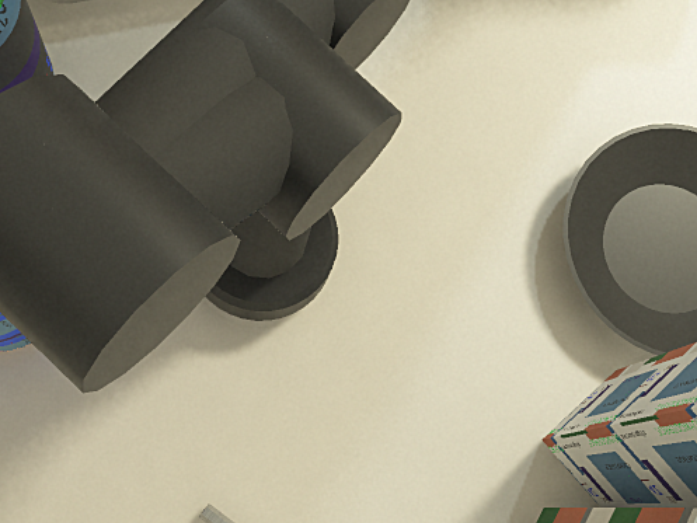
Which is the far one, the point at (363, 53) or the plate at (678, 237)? the plate at (678, 237)
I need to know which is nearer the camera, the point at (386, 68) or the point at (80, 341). the point at (80, 341)
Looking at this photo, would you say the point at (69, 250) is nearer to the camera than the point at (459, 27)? yes
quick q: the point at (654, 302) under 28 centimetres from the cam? no
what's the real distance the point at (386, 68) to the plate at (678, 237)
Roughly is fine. ~21 centimetres
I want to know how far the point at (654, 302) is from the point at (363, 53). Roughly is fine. ~25 centimetres
